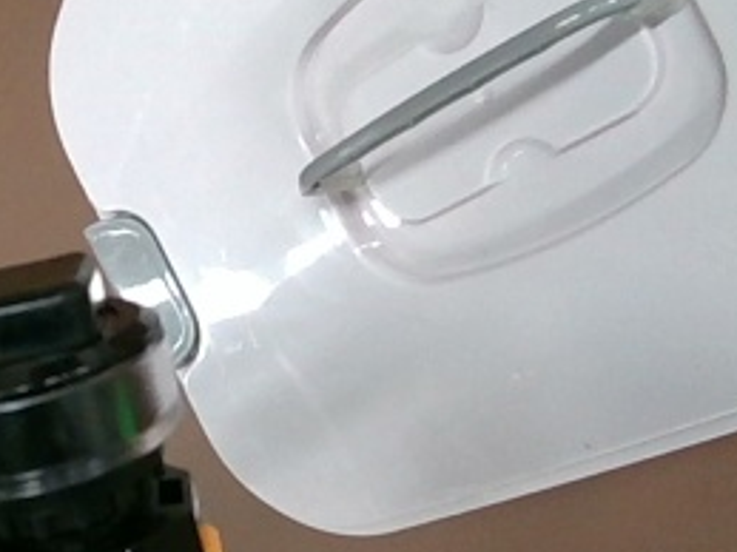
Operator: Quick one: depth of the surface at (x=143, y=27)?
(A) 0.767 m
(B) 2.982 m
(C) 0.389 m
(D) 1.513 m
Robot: C
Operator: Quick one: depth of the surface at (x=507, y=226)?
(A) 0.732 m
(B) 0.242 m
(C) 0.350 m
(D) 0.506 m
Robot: C
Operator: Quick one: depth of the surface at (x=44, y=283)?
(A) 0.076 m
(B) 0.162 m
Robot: B
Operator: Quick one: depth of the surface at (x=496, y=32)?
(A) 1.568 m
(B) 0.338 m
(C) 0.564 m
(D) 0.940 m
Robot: B
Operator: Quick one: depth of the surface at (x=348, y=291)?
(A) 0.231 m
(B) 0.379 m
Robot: B
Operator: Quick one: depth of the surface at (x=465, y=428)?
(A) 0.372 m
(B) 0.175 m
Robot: A
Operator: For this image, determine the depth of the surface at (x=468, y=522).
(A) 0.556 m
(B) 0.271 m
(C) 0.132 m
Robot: A
